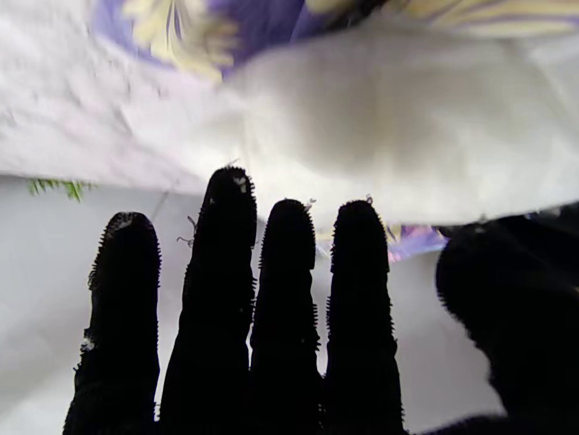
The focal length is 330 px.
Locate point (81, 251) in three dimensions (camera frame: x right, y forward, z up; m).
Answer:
(-0.407, 0.617, -0.067)

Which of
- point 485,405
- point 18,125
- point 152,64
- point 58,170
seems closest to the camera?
point 152,64

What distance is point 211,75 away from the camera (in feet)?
0.830

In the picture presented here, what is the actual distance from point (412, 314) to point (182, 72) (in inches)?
33.50

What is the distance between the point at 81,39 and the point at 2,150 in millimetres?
330

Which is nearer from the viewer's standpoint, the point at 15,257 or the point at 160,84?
the point at 160,84

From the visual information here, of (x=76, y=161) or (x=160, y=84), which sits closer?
(x=160, y=84)

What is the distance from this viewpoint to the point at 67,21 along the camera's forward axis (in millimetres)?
201

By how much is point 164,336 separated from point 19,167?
0.387 metres

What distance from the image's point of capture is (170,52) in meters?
0.228

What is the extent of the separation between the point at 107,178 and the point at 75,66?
0.317 metres

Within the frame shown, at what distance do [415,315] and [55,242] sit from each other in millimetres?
866

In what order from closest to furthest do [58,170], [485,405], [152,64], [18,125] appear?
[152,64]
[18,125]
[58,170]
[485,405]

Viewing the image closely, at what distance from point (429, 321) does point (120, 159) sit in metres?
0.839

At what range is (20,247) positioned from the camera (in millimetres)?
580

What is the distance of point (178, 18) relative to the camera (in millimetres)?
198

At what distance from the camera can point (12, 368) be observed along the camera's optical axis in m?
0.539

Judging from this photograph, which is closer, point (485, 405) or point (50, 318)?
point (50, 318)

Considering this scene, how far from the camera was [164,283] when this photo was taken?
652 millimetres

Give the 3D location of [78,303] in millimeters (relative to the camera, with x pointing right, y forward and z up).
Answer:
(-399, 596, -163)

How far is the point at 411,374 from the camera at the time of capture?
84.1cm

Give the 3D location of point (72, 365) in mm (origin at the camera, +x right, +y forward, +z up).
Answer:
(-393, 566, -268)

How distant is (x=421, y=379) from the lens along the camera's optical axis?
838mm
